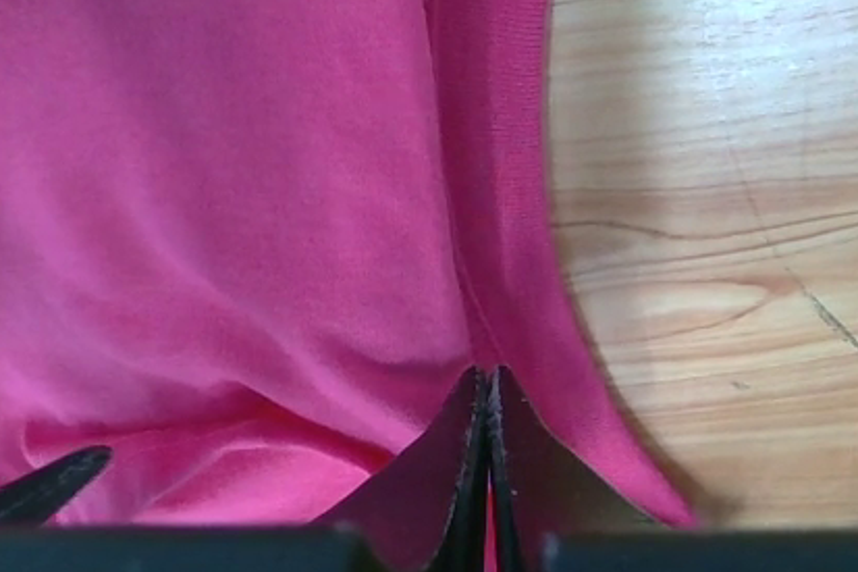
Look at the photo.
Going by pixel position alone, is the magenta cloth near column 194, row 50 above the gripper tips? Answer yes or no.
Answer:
Yes.
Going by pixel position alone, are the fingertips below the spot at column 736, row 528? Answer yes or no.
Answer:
No.
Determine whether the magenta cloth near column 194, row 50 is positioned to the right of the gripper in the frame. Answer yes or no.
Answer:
No.
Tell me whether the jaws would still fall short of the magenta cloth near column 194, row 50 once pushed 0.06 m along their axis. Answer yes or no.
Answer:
No.
